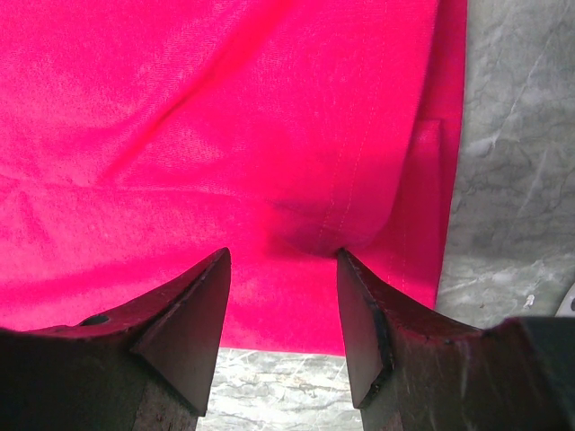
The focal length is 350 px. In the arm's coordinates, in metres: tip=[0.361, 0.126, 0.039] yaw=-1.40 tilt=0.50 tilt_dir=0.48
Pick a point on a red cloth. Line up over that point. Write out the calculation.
Red cloth: pixel (282, 132)
Going straight down, the gripper lands at: (292, 233)
Error right in the picture: about -0.003 m
Error up in the picture: about 0.047 m
Picture right, in the arm's axes = (cos(yaw), sin(yaw)) = (cos(-1.40), sin(-1.40)) = (0.170, -0.985)
Picture up, in the arm's axes = (-sin(yaw), cos(yaw)) = (0.985, 0.170)
Move = error right * picture right + error up * picture up = -0.003 * (0.170, -0.985) + 0.047 * (0.985, 0.170) = (0.046, 0.011) m
Target = tip + move = (0.361, 0.126) + (0.046, 0.011) = (0.407, 0.137) m
Length of the move = sqrt(0.046^2 + 0.011^2) = 0.047 m
Lined up before the move (within 0.02 m)? 0.047 >= 0.02, so no
